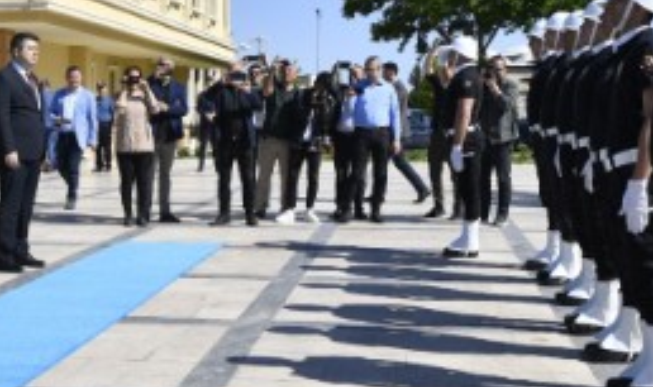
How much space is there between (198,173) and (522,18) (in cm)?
2444

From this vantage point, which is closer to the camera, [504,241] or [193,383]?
[193,383]

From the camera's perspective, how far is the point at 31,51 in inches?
398

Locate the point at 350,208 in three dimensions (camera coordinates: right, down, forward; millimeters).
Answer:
(319, 201, 15316)

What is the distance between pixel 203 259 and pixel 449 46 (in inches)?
133

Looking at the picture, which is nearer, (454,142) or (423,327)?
(423,327)

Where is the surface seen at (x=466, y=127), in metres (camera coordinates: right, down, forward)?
(1.32, -0.63, 10.67)

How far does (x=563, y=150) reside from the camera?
26.0 ft

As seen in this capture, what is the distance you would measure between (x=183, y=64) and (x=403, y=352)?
31.7 m

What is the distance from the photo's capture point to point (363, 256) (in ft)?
36.3

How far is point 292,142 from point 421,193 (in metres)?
2.80

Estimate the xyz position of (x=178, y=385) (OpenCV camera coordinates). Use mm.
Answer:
(-789, 1019, 5982)

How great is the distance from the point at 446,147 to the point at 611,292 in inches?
282

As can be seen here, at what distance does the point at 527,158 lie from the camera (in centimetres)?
3230

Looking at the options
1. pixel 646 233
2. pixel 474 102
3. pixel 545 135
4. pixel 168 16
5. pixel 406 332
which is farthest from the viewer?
pixel 168 16

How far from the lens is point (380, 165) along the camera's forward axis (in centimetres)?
1464

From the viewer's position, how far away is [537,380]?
6.36m

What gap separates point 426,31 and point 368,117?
35.8 metres

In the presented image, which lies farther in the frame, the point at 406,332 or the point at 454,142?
the point at 454,142

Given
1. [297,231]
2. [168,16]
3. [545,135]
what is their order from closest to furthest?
[545,135], [297,231], [168,16]

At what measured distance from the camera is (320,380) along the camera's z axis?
616cm

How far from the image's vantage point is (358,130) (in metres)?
14.3

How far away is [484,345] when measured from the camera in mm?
7203
